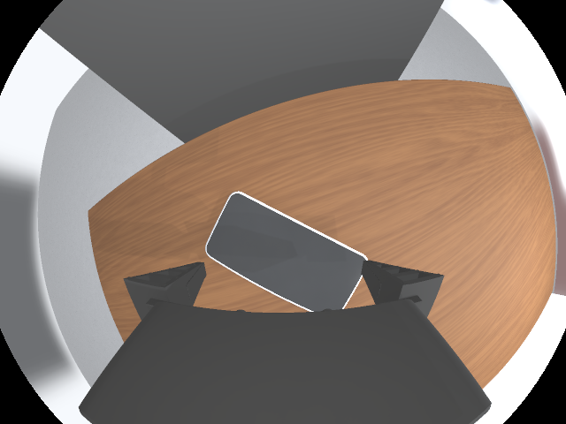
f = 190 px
Query: depth from camera for the spot at (270, 56)
[A] 43 centimeters [B] 133 centimeters [C] 76 centimeters
Result: A
Query: Depth to the spot at (126, 268), please.
[A] 2 centimeters [B] 4 centimeters [C] 18 centimeters [D] 8 centimeters
Result: C
Query: Which sits closer to the camera, the spot at (345, 51) or the phone seen at (284, 255), in this frame?
[A] the spot at (345, 51) [B] the phone seen at (284, 255)
Result: B
Query: For this image, determine the depth of the spot at (145, 140).
[A] 80 centimeters [B] 116 centimeters
Result: B
Query: Tell me the depth offset from the spot at (312, 187) to the spot at (346, 16).
[A] 14 centimeters [B] 8 centimeters
Result: A
Query: Let me know the depth of the spot at (271, 269).
[A] 16 centimeters [B] 31 centimeters
Result: A
